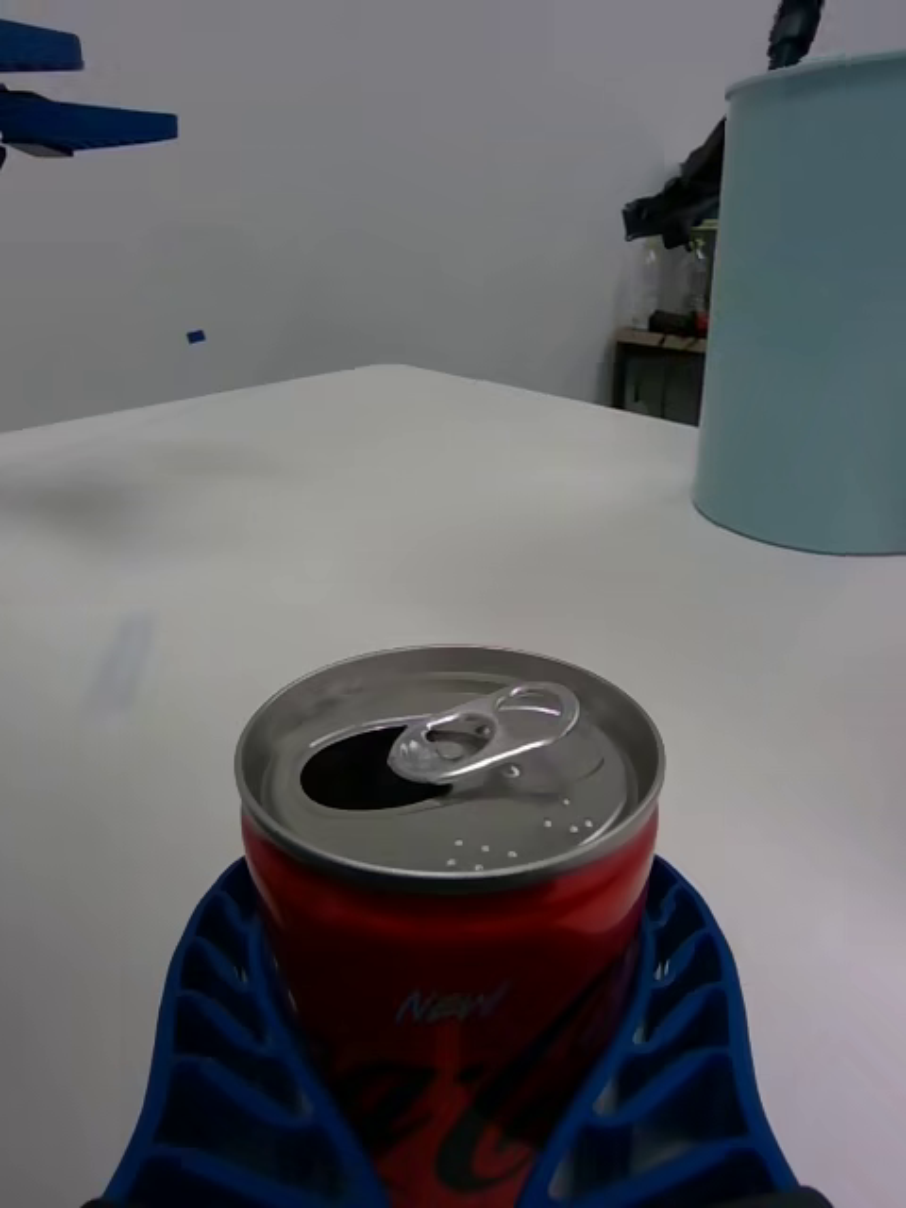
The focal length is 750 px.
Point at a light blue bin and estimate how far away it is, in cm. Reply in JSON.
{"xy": [803, 412], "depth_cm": 37.2}
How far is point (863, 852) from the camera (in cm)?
21.5
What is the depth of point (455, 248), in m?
1.515
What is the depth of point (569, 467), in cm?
54.5
